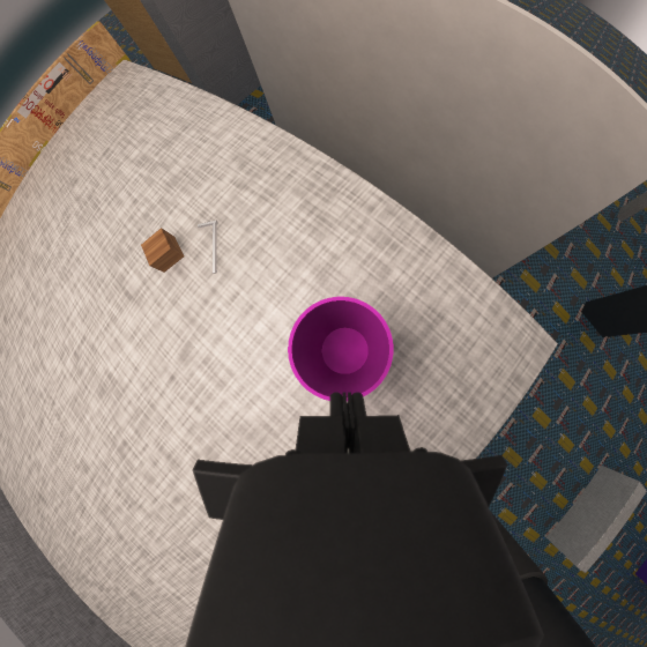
(1) Checking: how far is the cup located at (x=340, y=348) from the hex key located at (x=214, y=243), in inches? A rough figure will do. Leave out the unit.
Solution: 8
(2) Determine the distance from the cube located at (x=162, y=250) to point (x=183, y=143). Report lengths in inches. A rough figure will do. Leave out the unit.
Solution: 7
(3) Camera distance of the cube located at (x=162, y=250), in inches? A rough figure will do. Leave out the unit.
Solution: 13
(4) How much distance separates the camera from the hex key located at (x=214, y=243), in inches? A rough figure will do. Leave out the unit.
Solution: 14
